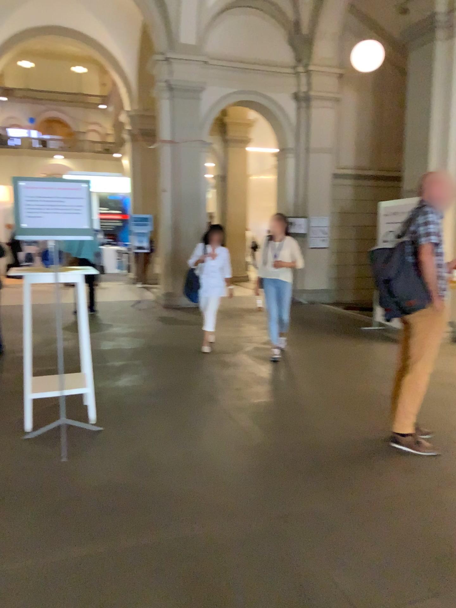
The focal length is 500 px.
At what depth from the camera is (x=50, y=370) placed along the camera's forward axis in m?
4.51

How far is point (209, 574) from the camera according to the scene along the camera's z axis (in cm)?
217

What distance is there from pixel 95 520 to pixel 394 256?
2310mm

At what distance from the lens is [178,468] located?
10.3ft

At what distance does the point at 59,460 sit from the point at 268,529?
1481mm

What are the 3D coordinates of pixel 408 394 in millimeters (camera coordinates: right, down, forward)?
(1227, 629, 3438)

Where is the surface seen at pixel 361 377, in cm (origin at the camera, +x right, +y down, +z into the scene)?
(131, 75, 499)

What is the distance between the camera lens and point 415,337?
11.0 ft

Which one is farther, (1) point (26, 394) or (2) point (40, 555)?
(1) point (26, 394)

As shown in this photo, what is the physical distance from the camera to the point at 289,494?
2.83 metres

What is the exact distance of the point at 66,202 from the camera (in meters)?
3.33

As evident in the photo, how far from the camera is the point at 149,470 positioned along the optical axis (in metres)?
3.10

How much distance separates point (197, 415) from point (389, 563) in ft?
6.69

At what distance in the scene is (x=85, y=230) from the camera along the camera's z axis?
11.1 feet

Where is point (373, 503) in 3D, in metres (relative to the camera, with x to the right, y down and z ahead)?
(0.78, 1.10, 2.74)

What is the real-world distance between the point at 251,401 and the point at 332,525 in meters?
1.87

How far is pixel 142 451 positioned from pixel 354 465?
1.38 m

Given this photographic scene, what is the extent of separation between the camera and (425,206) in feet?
11.1

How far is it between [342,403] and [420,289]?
4.76ft
